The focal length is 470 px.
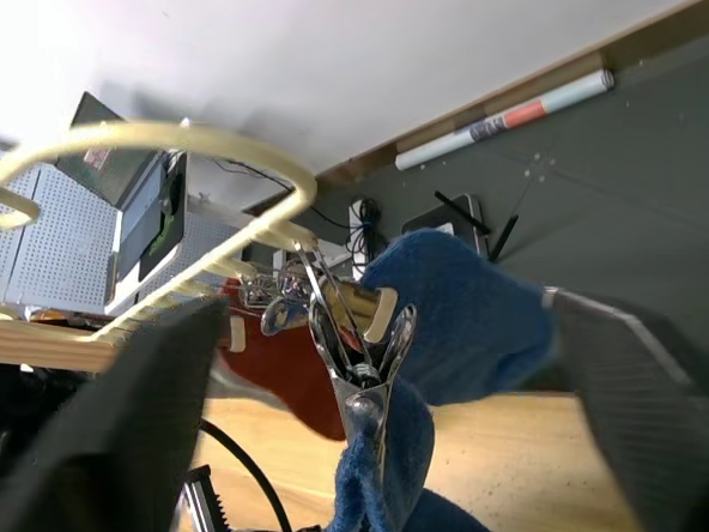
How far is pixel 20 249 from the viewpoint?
1.486 metres

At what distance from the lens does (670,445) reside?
6.9cm

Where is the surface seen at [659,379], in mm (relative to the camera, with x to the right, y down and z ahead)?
(47, 18, 73)

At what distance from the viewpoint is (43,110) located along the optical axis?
1306 millimetres

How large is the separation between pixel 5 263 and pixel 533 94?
63.74 inches

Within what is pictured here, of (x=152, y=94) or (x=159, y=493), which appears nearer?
(x=159, y=493)

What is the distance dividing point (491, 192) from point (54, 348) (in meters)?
0.915

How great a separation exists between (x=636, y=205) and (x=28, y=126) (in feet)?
5.316

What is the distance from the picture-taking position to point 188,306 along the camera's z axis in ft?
0.311

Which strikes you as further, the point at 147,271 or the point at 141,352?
the point at 147,271

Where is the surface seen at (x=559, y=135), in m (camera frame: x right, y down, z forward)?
(0.444, -0.281, 1.011)

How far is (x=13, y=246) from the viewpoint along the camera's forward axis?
58.06 inches

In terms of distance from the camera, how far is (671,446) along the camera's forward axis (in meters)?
0.069

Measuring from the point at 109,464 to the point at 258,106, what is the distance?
1326 mm

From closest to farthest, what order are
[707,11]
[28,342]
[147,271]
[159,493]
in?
[159,493] < [28,342] < [707,11] < [147,271]

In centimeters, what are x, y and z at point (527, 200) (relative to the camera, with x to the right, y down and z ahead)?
(37.7, -14.2, 102.5)

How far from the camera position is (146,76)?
3.852 feet

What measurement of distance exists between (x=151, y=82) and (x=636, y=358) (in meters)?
1.347

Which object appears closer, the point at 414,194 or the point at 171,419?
the point at 171,419

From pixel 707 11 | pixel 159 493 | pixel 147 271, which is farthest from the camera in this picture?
pixel 147 271

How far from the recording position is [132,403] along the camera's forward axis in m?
0.069

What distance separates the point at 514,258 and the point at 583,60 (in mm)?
445

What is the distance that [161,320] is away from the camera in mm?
86
